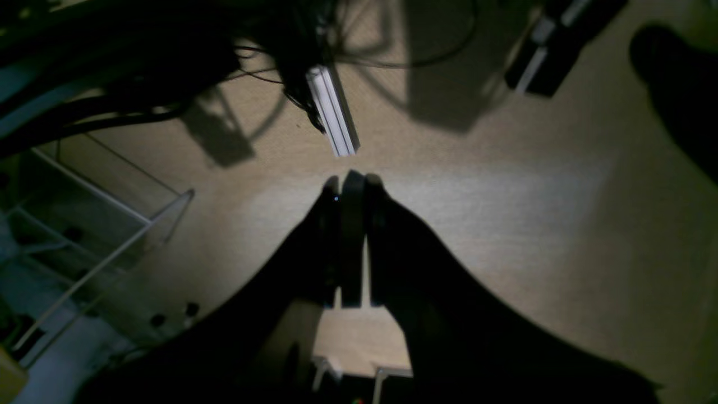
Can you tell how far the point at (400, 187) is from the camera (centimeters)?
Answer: 75.6 centimeters
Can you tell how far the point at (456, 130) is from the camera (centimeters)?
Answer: 65.8 centimeters
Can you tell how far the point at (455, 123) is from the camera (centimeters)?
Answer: 65.1 centimeters
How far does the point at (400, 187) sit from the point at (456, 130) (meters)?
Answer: 0.186 meters
